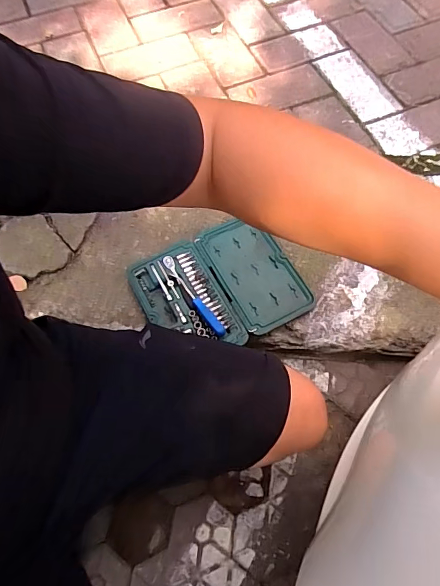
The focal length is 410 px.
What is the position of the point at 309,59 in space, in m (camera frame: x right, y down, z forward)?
(0.280, -0.732, 1.260)

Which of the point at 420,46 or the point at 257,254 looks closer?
the point at 257,254

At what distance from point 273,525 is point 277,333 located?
1.257 ft

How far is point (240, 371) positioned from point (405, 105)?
1025 mm

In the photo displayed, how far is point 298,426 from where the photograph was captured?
606mm

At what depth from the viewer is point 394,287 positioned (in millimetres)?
936

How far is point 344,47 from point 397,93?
0.24 metres

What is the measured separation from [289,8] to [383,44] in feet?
1.12

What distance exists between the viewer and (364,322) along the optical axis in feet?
2.97

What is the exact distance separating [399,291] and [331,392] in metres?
0.28

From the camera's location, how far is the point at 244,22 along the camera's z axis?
1293mm

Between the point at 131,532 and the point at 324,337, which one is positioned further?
the point at 324,337

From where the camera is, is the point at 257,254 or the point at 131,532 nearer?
the point at 131,532

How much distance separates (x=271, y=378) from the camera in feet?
2.00

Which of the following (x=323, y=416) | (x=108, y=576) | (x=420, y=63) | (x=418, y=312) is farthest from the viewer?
(x=420, y=63)

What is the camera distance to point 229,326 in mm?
872

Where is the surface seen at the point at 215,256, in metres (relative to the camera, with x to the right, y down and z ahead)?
(-0.011, -0.086, 0.953)

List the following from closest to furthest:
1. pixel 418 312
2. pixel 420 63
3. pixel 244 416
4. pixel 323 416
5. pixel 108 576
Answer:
1. pixel 244 416
2. pixel 323 416
3. pixel 108 576
4. pixel 418 312
5. pixel 420 63

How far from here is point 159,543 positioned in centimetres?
78.4

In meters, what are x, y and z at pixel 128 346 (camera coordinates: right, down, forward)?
(-0.135, 0.079, 0.598)

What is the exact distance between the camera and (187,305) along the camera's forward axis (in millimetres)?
893

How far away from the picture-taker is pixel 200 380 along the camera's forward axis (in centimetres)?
58.0

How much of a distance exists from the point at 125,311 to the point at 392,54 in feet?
3.77
